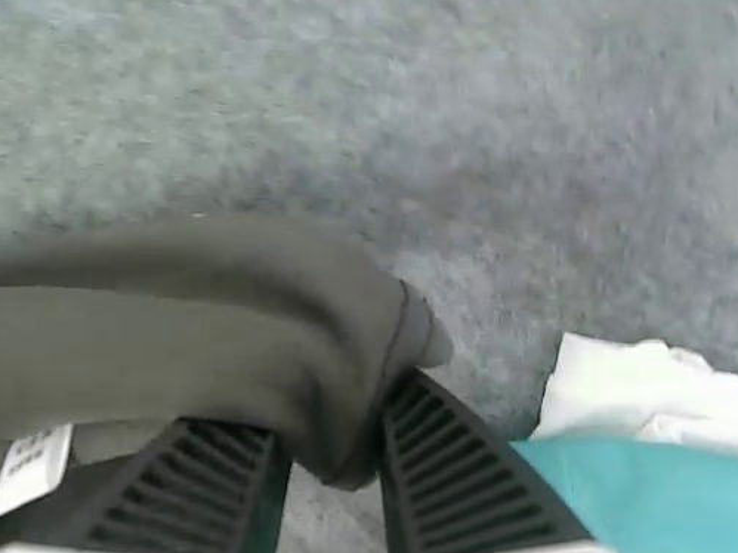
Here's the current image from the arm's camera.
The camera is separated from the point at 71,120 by 24.5 cm.
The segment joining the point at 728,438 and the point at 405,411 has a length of 21.9 cm.
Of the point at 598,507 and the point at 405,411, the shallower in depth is the point at 405,411.
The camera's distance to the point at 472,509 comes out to 8.9 cm.
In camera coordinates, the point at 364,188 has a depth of 26.0 cm.
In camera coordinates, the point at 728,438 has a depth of 27.6 cm.
